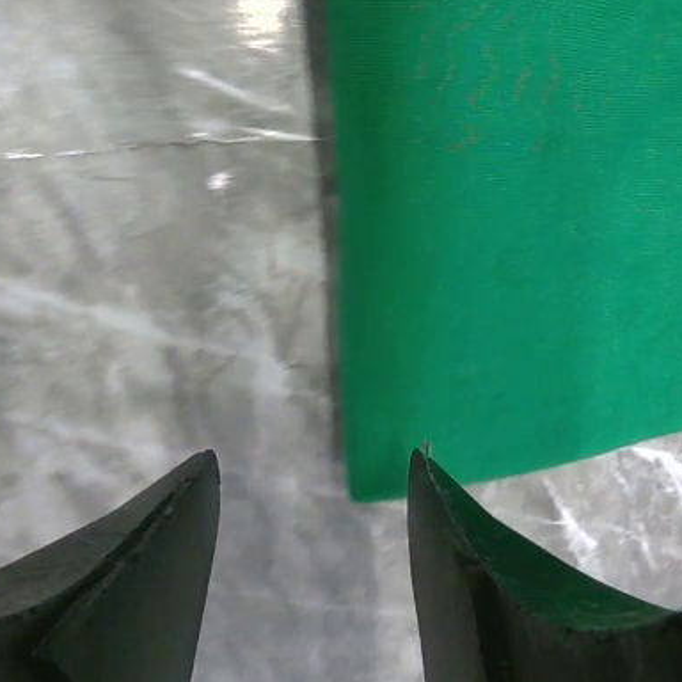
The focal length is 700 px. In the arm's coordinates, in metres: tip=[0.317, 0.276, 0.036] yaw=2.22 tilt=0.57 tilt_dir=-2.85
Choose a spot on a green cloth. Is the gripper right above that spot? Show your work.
Green cloth: pixel (615, 167)
Going straight down, the gripper lands at: (293, 428)
Gap right in the image ~ 0.075 m
Gap up in the image ~ 0.060 m
Image right, in the arm's axes = (cos(yaw), sin(yaw)) = (cos(2.22), sin(2.22)) = (-0.605, 0.797)
Image up, in the arm's axes = (-sin(yaw), cos(yaw)) = (-0.797, -0.605)
Move = gap right * image right + gap up * image up = 0.075 * (-0.605, 0.797) + 0.060 * (-0.797, -0.605) = (-0.093, 0.023) m
New position = tip + move = (0.317, 0.276) + (-0.093, 0.023) = (0.224, 0.299) m
Length of the move = sqrt((-0.093)**2 + 0.023**2) = 0.096 m
Lined up (within 0.02 m)? 0.096 >= 0.02, so no
